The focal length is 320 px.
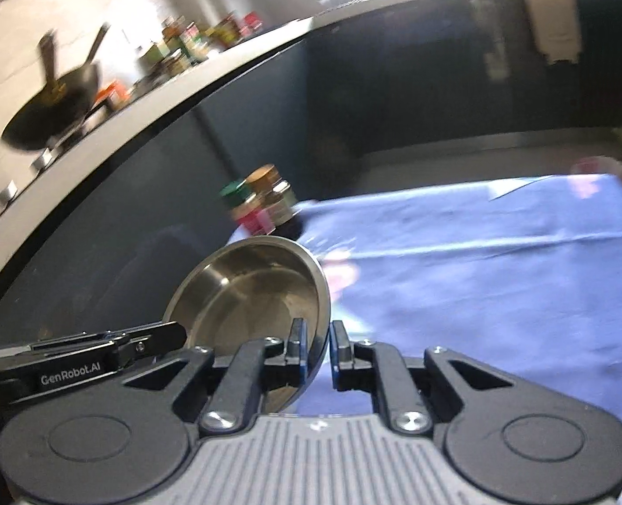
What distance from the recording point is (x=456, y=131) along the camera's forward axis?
126.2 cm

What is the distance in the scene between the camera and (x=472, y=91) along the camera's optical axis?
110.3 cm

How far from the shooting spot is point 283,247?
17.9 cm

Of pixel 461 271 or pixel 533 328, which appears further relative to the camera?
pixel 461 271

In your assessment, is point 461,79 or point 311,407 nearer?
point 311,407

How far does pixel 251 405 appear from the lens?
0.215 feet

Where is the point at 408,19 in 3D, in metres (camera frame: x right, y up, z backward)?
(0.372, 0.898, -0.981)

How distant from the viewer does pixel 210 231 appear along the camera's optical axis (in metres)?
0.665

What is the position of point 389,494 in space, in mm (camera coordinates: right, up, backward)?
(12, -36, -38)

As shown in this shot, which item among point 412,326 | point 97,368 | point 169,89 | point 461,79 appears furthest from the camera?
point 461,79

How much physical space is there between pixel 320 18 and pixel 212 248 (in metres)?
1.040

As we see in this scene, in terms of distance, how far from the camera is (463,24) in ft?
3.008

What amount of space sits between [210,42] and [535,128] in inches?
57.68

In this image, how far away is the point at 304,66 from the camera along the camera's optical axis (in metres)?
1.041

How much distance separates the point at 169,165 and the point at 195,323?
0.475 meters

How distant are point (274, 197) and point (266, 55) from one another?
0.670m

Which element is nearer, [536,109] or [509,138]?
[536,109]

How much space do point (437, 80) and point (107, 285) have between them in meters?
1.318

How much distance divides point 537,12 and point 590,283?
42.46 inches

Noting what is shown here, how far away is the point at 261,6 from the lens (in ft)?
4.818

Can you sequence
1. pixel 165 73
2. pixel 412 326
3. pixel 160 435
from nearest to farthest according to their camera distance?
pixel 160 435
pixel 412 326
pixel 165 73

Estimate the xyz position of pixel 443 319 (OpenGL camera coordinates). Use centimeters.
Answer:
(12.0, -6.1, -27.6)

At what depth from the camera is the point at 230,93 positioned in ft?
2.327
